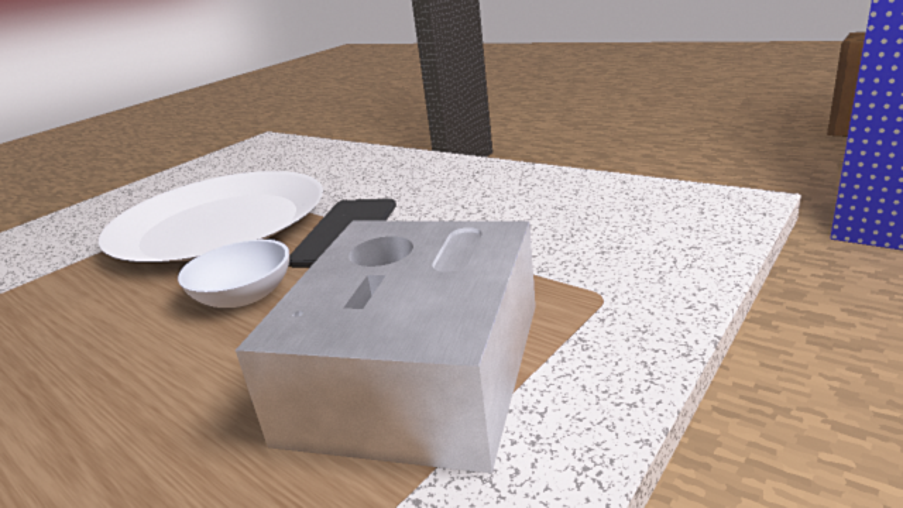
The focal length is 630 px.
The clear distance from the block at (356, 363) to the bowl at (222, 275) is 73 millimetres.
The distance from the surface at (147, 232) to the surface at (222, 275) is 191 millimetres.
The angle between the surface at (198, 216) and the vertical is 90°.
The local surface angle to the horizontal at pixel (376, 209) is 0°.
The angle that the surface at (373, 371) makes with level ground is 90°.
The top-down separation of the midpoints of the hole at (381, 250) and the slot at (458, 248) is 53 millimetres.
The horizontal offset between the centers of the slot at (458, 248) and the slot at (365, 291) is 72 millimetres.
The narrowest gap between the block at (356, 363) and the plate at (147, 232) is 151 millimetres.
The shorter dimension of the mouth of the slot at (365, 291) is 13 millimetres.
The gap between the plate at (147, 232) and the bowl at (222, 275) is 14 millimetres.
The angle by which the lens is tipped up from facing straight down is 63°.
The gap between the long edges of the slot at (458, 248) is 23 millimetres.
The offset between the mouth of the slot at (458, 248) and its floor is 3 millimetres.
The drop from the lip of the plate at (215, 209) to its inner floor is 18 millimetres.
